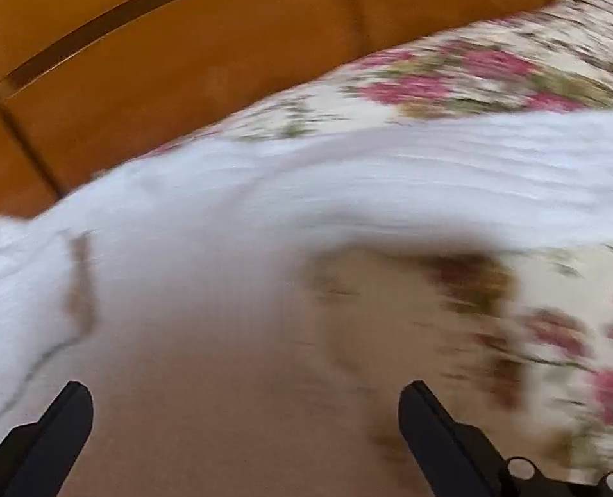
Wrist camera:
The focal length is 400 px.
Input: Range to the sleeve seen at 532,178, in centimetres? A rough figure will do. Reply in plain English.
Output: In this image, the depth of the sleeve seen at 532,178 is roughly 18 centimetres.
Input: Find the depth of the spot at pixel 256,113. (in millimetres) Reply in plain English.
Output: The camera sees the spot at pixel 256,113 at a depth of 301 millimetres.
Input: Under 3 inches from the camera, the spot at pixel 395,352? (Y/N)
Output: N
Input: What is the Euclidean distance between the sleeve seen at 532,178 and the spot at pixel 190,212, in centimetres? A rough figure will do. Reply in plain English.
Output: Straight-line distance, the sleeve seen at 532,178 to the spot at pixel 190,212: 19 centimetres.
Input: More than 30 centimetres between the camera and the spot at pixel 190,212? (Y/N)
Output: N
